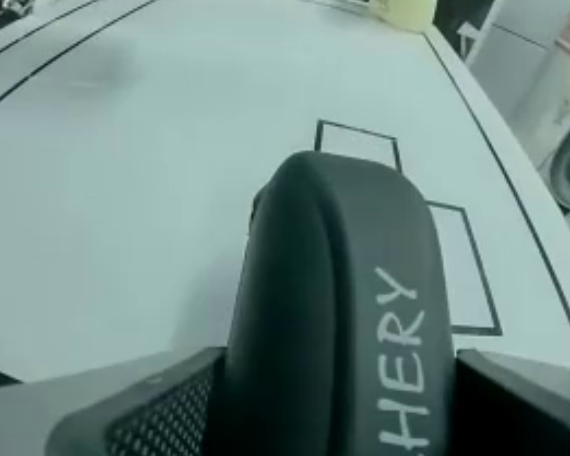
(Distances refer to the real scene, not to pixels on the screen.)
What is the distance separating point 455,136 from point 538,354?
0.215m

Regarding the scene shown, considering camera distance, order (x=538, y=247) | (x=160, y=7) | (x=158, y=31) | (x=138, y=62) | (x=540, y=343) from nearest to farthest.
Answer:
(x=540, y=343) → (x=538, y=247) → (x=138, y=62) → (x=158, y=31) → (x=160, y=7)

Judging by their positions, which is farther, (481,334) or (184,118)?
(184,118)

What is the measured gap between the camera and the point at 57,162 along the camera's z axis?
0.611 ft

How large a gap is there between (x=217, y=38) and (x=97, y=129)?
0.199m

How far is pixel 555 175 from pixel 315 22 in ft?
4.029

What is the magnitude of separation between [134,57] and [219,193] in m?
0.199

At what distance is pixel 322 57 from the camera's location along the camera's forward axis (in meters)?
0.344

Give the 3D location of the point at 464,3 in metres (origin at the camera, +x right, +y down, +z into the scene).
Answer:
(0.750, -0.980, 1.094)

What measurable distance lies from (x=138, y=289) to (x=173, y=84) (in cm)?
18.8

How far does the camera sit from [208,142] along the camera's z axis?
21.8cm

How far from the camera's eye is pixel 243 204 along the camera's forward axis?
18.8cm

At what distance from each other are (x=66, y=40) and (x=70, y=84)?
0.106 m

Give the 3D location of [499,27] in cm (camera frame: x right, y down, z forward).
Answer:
(124.8, -120.1, 148.0)

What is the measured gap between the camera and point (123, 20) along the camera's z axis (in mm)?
339

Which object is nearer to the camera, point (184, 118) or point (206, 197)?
point (206, 197)

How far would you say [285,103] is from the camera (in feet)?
0.870

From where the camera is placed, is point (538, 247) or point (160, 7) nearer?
point (538, 247)

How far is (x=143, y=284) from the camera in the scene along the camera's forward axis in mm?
148

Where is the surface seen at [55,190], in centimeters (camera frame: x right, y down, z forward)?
(-13.0, -1.8, 17.3)

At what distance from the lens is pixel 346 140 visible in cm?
24.4

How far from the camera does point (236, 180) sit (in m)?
0.199

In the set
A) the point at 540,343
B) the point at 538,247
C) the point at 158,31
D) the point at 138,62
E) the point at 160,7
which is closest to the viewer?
the point at 540,343
